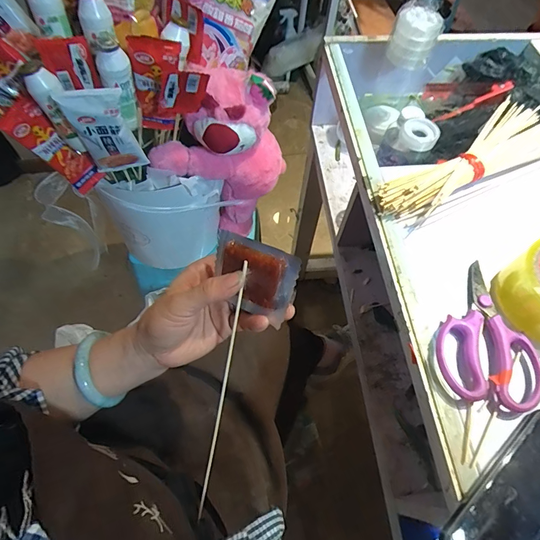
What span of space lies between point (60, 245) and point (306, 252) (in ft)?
2.821

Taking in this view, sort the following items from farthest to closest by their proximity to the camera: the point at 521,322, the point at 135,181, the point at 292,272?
the point at 135,181 > the point at 521,322 > the point at 292,272

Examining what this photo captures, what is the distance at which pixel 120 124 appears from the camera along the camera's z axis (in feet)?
1.510

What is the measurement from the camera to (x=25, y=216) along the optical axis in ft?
4.390

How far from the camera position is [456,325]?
364 millimetres

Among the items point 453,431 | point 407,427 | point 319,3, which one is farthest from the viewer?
point 319,3

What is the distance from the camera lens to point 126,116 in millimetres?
495

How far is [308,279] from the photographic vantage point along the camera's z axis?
1217 millimetres

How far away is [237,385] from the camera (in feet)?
1.715

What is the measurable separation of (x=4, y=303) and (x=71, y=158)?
3.076 ft

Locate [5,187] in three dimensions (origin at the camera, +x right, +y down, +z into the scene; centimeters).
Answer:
(-104.9, -32.7, 144.9)

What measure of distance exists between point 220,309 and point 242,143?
1.069ft

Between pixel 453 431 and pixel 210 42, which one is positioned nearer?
pixel 453 431

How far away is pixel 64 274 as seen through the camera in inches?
49.62

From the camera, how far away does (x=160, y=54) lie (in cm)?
44.8

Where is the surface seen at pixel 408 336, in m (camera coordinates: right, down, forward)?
(0.144, 0.069, 0.379)

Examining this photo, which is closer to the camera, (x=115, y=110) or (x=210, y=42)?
(x=115, y=110)

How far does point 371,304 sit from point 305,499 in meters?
0.659

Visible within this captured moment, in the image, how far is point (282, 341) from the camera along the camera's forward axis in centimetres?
60.4

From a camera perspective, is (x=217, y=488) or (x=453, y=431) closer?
(x=453, y=431)

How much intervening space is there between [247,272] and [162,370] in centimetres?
12.8

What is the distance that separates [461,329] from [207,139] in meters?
0.425

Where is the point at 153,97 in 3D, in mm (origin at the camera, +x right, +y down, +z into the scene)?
(-160, -236, 500)
